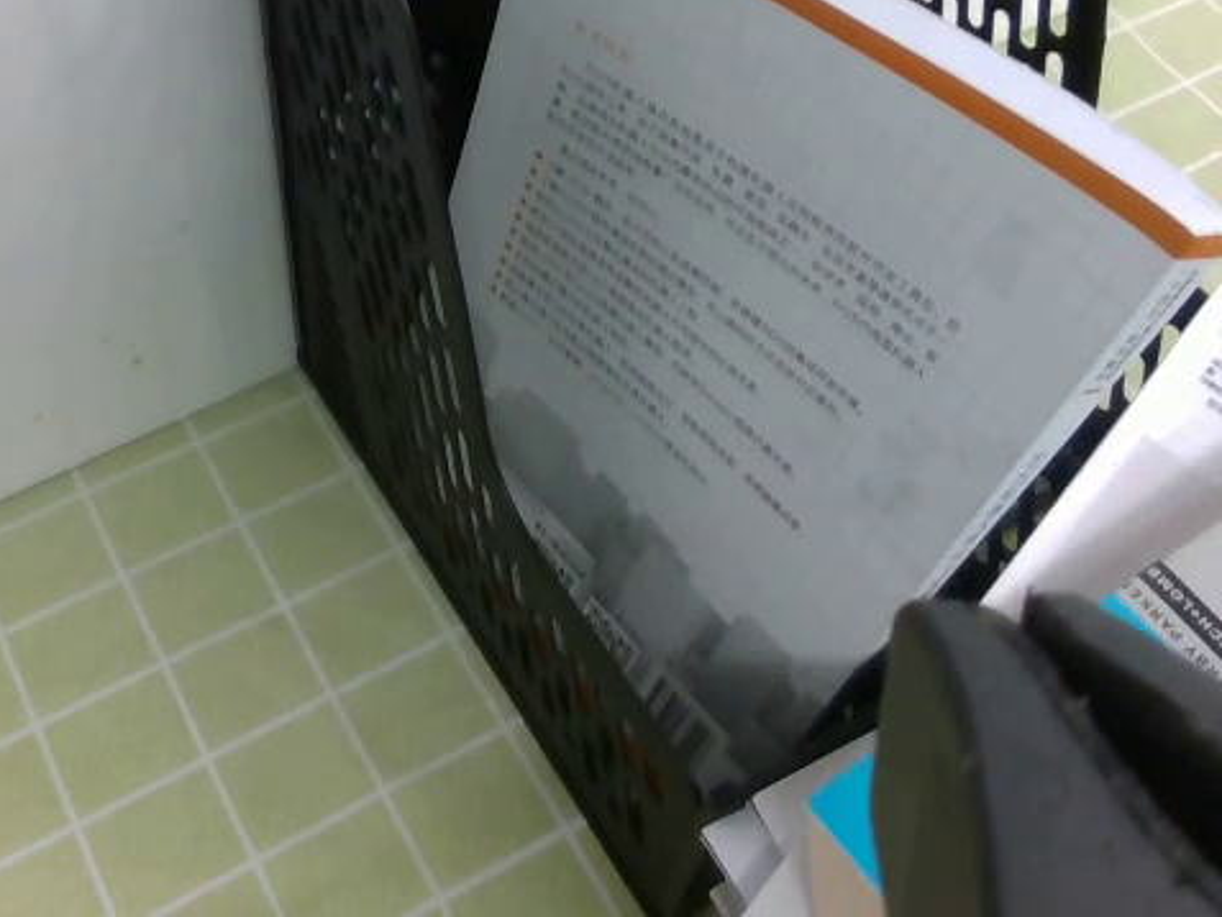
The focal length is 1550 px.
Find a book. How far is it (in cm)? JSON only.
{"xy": [808, 265], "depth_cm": 41.9}
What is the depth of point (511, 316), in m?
0.526
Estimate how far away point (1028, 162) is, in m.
0.363
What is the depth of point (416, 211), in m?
0.452
